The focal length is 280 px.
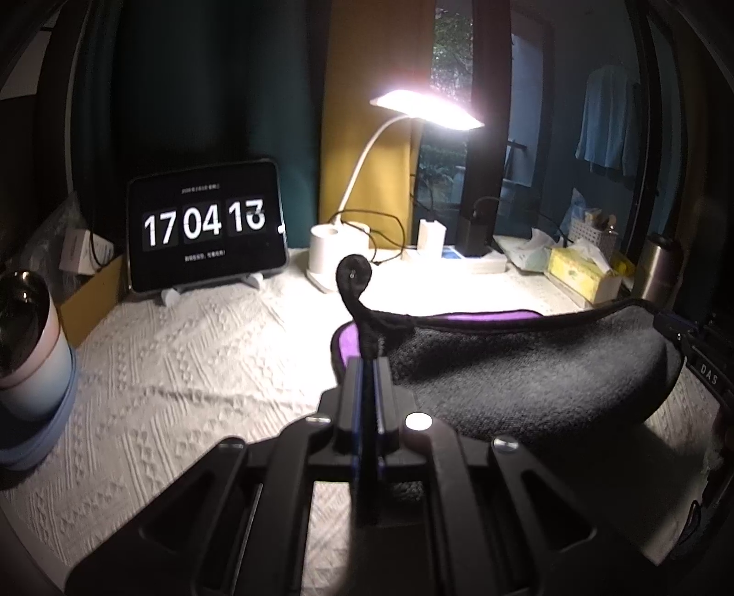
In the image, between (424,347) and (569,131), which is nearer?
(424,347)

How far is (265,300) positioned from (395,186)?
0.260 m

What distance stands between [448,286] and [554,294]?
209mm

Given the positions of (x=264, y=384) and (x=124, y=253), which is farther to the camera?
(x=124, y=253)

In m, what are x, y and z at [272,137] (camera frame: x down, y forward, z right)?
(-0.249, 0.376, -0.146)

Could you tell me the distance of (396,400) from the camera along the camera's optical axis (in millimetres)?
89

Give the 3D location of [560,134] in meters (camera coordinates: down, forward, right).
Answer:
(-1.284, 1.550, 1.545)

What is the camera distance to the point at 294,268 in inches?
17.29

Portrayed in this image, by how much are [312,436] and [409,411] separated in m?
0.033

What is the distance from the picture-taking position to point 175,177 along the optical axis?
0.327 metres

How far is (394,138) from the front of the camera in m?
0.367

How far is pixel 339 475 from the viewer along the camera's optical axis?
66 mm

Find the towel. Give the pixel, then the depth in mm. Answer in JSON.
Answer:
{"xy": [528, 367], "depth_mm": 142}

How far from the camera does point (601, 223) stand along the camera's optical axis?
43.3 centimetres

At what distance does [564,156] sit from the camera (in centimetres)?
158.6

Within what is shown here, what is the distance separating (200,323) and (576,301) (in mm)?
570

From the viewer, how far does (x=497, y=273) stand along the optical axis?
478 mm

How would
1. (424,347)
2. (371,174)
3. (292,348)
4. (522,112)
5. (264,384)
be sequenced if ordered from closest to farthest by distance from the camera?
(424,347)
(264,384)
(292,348)
(371,174)
(522,112)
